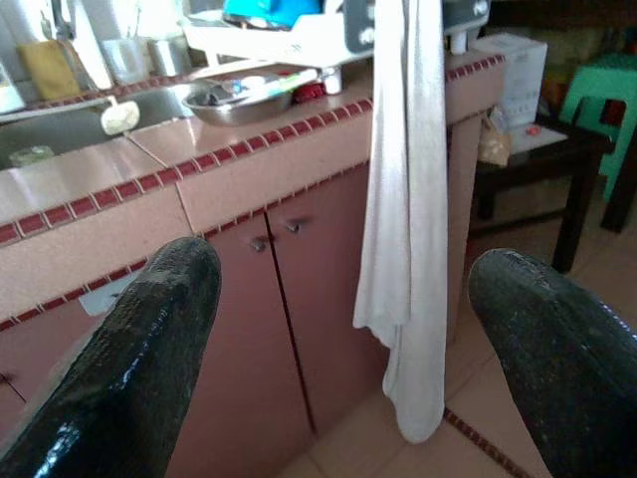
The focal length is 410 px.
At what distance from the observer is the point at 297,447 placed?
32.78 inches

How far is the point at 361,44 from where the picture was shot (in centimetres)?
48.4

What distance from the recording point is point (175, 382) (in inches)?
2.76

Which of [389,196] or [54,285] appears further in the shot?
[389,196]

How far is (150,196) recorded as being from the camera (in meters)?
0.380

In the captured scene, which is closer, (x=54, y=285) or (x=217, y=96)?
(x=54, y=285)

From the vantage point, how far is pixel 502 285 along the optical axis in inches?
3.41

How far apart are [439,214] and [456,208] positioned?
21.5 cm

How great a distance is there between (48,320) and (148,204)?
0.519 ft

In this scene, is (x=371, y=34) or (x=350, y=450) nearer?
(x=371, y=34)

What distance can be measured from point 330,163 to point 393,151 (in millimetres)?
83

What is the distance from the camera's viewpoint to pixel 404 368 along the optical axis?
72.6 centimetres

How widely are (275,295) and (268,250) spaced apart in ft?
0.259

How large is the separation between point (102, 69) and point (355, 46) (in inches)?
19.66

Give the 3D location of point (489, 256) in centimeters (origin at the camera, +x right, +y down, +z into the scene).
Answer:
(4.0, 0.4, 9.6)

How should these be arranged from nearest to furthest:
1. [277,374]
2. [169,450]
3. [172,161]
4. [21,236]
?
[169,450] → [21,236] → [172,161] → [277,374]

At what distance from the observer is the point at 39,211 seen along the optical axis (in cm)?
34.8

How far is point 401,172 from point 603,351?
47.5 centimetres

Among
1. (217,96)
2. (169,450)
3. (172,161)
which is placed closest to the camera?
(169,450)

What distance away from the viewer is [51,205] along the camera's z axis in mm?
359

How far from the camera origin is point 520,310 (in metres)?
0.079

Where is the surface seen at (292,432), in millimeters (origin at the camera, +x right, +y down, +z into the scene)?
(-59, 382, 792)

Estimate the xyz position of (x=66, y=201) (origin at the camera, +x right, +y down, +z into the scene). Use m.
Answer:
(-0.229, -0.033, 0.361)
